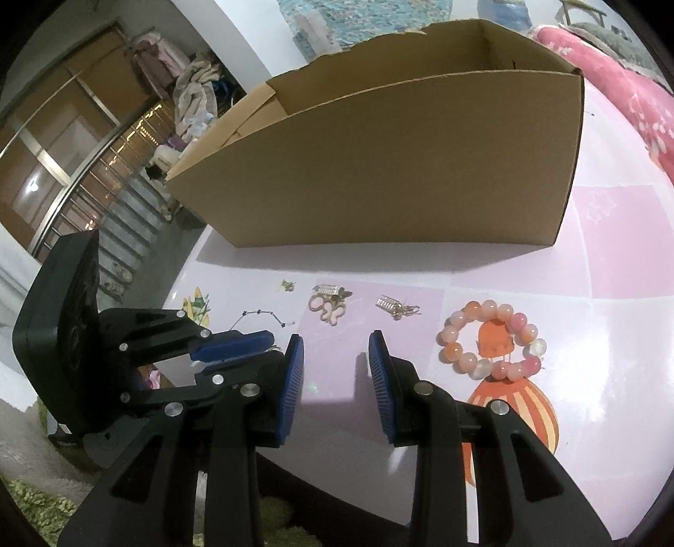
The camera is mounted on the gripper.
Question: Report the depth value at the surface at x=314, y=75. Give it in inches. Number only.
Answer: 9.9

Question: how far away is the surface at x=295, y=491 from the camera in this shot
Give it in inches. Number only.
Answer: 4.6

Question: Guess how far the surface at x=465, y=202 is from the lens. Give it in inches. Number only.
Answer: 4.8

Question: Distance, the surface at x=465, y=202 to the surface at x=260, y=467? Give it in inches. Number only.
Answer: 8.2

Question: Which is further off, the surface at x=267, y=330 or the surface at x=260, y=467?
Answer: surface at x=267, y=330

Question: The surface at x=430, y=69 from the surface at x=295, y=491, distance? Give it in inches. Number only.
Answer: 15.6

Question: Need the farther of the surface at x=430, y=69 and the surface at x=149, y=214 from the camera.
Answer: surface at x=149, y=214

